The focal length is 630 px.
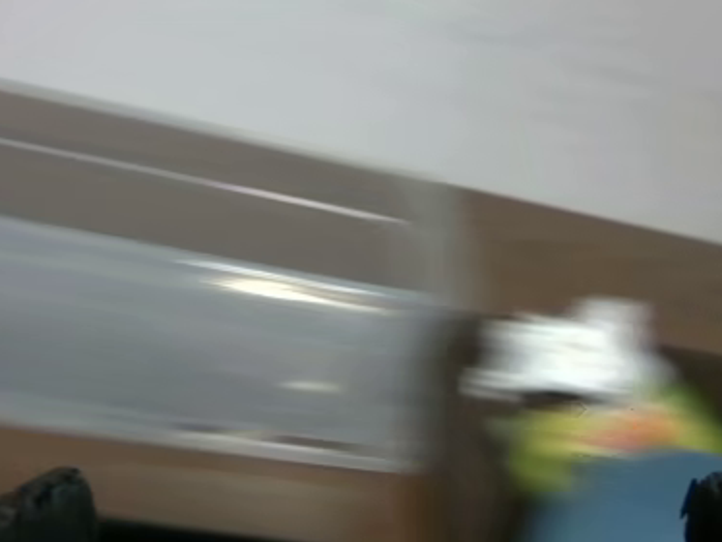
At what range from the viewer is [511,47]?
0.561 meters

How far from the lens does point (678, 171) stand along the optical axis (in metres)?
0.616

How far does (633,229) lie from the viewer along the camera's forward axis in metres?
0.616

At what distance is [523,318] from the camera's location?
0.439 meters

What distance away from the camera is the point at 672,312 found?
495 mm

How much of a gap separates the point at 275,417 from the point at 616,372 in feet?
0.713

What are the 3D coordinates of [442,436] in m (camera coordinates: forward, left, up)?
(0.323, -0.043, -0.086)

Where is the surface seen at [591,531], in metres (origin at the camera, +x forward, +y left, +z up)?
(0.273, -0.103, -0.117)

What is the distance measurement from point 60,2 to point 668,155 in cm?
57.6

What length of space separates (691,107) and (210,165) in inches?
17.60

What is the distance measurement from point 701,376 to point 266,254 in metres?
0.311

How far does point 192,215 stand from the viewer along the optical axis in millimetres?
453

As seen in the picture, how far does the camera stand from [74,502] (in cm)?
8.9

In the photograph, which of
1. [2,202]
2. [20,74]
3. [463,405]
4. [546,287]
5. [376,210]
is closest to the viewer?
[463,405]

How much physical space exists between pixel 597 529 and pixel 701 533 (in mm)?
208

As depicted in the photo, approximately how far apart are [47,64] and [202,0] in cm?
15.7

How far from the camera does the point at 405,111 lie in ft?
1.950

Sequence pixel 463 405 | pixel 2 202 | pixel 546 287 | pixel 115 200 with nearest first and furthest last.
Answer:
pixel 463 405 → pixel 2 202 → pixel 115 200 → pixel 546 287

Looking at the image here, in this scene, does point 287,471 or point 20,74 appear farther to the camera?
point 20,74

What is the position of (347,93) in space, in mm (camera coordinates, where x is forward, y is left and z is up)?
(587, 12, 164)

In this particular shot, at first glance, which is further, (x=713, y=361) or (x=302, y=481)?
(x=713, y=361)

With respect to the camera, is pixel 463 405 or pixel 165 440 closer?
pixel 165 440

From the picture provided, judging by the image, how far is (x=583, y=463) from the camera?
322 mm
